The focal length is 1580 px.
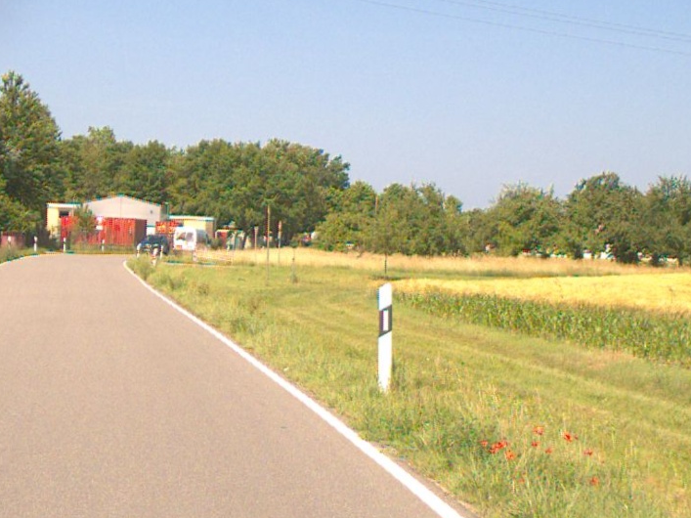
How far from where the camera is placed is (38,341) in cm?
2348

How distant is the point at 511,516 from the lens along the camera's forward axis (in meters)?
8.67

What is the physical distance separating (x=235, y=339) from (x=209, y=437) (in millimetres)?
12100

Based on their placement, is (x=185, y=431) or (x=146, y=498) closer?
(x=146, y=498)

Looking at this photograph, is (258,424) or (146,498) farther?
(258,424)

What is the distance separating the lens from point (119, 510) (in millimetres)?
8951

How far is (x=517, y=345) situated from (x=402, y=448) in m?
25.0

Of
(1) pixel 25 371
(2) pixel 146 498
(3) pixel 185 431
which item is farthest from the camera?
(1) pixel 25 371

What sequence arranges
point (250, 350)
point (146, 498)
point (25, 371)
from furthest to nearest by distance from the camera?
1. point (250, 350)
2. point (25, 371)
3. point (146, 498)

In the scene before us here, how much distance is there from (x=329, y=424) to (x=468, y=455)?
3.26 metres

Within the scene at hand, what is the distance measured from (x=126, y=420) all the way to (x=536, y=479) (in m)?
5.15

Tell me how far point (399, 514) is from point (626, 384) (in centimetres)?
1914

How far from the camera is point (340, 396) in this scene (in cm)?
1519

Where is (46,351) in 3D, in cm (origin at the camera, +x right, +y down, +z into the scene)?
(-410, 121, 2144)

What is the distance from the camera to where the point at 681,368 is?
29069 mm

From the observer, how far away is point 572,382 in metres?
27.5

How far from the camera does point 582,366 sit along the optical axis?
31.0 metres

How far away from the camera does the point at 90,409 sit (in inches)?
562

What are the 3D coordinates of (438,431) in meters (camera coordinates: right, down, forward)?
(0.68, 1.21, 11.70)

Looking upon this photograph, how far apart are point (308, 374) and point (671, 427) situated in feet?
19.2

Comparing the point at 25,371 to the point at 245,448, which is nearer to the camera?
the point at 245,448

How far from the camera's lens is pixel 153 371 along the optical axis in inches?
736

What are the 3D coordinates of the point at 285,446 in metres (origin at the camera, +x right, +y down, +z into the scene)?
(-0.46, 1.36, 12.03)
